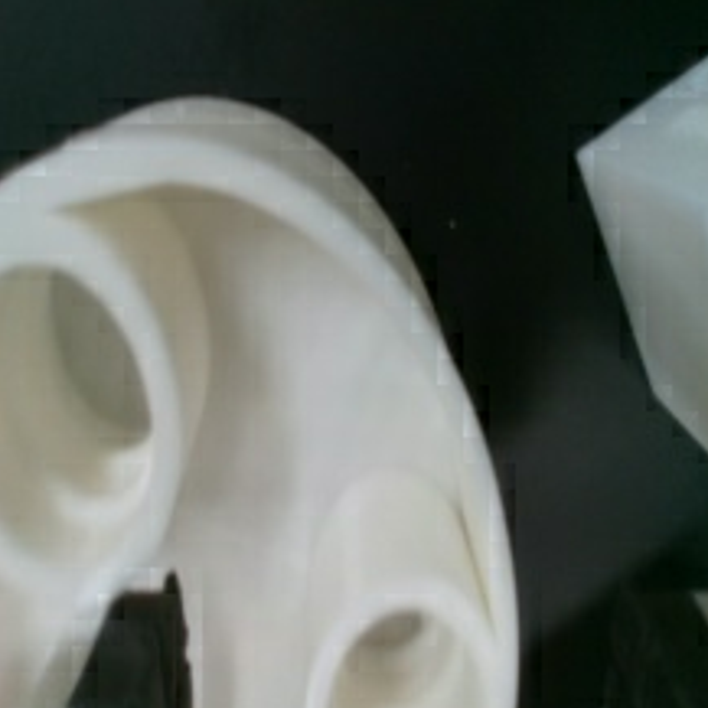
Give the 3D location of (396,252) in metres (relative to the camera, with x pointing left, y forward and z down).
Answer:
(-0.007, 0.091, -0.010)

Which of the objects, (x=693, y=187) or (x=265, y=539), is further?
(x=265, y=539)

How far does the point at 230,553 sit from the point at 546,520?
0.221ft

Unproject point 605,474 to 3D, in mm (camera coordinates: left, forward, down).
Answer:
(-55, 112, 15)

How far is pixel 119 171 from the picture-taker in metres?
0.064

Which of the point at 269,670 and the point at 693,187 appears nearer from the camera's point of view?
the point at 693,187

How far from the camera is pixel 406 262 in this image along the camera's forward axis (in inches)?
3.73

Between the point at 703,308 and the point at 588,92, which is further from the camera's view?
the point at 588,92

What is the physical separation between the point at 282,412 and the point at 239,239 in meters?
0.020

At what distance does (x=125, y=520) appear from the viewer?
0.084 metres

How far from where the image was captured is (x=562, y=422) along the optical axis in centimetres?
10.8

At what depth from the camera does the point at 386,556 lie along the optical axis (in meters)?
0.084

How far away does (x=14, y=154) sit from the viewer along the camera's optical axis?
9.1cm

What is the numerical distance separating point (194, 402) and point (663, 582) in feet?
0.348

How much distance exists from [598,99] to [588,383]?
0.032 m

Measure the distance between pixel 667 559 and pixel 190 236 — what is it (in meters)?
0.110

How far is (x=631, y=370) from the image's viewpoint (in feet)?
0.352

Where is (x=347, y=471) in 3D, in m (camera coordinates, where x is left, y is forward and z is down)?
(0.001, 0.095, 0.012)

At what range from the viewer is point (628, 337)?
4.16 inches

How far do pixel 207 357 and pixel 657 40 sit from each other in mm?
88

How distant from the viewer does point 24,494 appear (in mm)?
81
